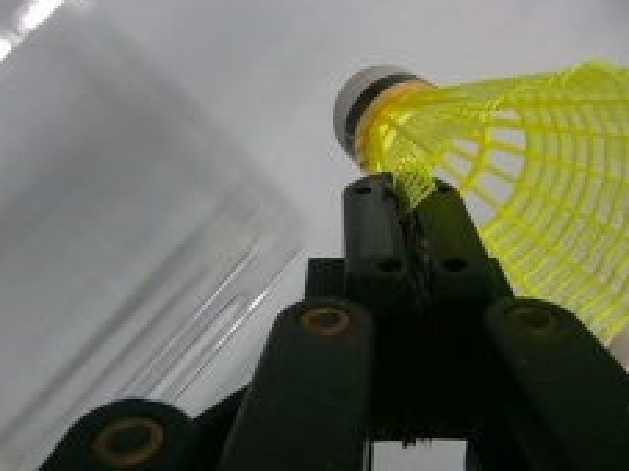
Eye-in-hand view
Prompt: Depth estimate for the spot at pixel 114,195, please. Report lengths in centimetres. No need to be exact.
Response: 28 cm

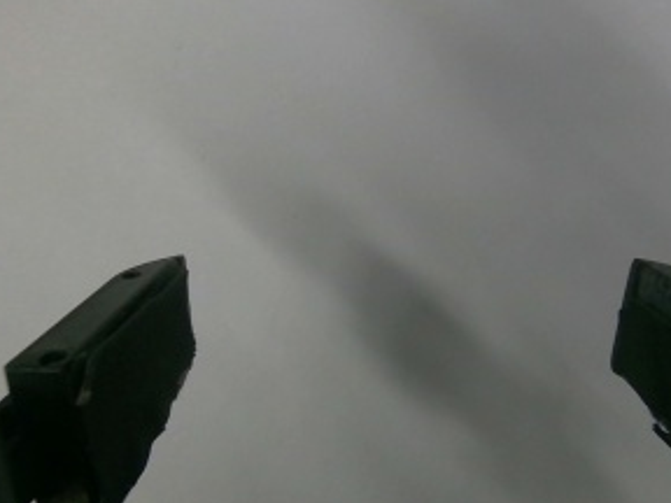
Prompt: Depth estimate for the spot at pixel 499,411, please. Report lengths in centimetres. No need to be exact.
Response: 15 cm

